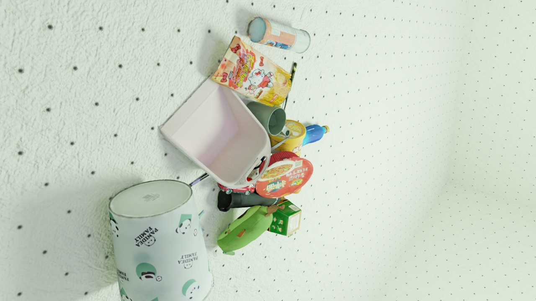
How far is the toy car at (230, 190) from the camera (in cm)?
113.1
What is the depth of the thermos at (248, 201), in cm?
123.4
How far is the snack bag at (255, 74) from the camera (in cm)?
101.8
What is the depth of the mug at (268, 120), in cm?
114.9
